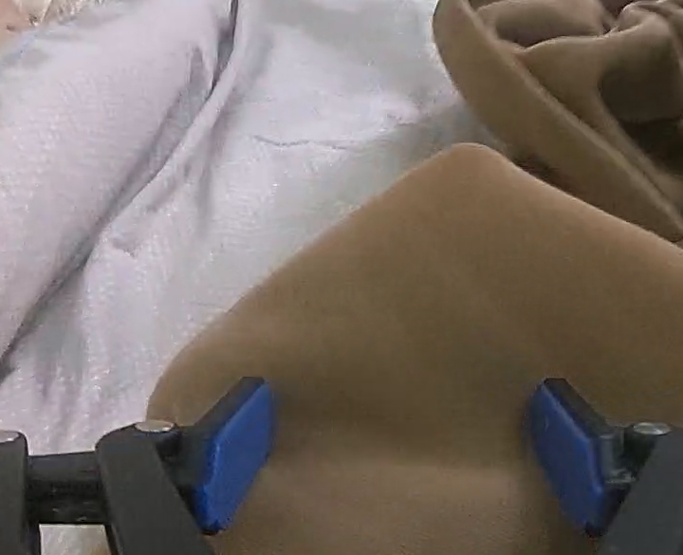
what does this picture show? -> a gripper with blue pads on its fingers is over a piece of smooth brown cloth, which lies on rumpled whitish fabric with more bunched-up brown cloth at the top right.
Distance between the white bed cover at (310, 88) and the spot at pixel (581, 21) please -> Roughly 22.0 centimetres in a straight line.
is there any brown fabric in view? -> yes, there's brown fabric in the photo.
Compare the depth of the white bed cover at (310, 88) and the spot at pixel (80, 197); which is closer to the camera? -> The spot at pixel (80, 197) is in front.
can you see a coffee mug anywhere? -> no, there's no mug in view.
